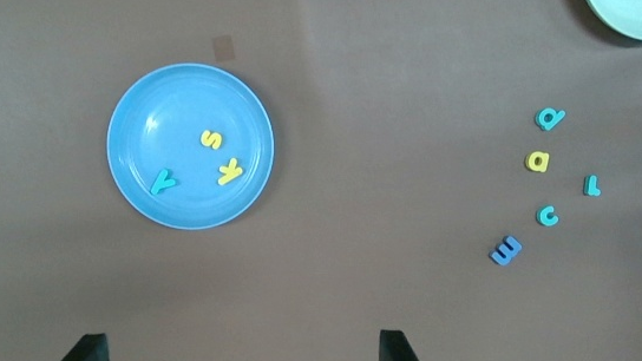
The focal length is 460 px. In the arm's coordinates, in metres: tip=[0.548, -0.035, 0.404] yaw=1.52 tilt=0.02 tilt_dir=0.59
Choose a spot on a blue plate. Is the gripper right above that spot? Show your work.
Blue plate: pixel (168, 157)
Spot straight below the gripper: (262, 185)
Offset right in the image ≈ -0.115 m
Offset up in the image ≈ 0.034 m
Image right, in the arm's axes = (cos(yaw), sin(yaw)) = (cos(1.52), sin(1.52)) = (0.051, 0.999)
Image up, in the arm's axes = (-sin(yaw), cos(yaw)) = (-0.999, 0.051)
Move = offset right × image right + offset up × image up = -0.115 × (0.051, 0.999) + 0.034 × (-0.999, 0.051) = (-0.040, -0.113) m
New position = tip + move = (0.548, -0.035) + (-0.040, -0.113) = (0.508, -0.148) m
Distance to move = √((-0.040)² + (-0.113)²) = 0.120 m
Lined up (within 0.02 m)? 0.120 ≥ 0.02, so no
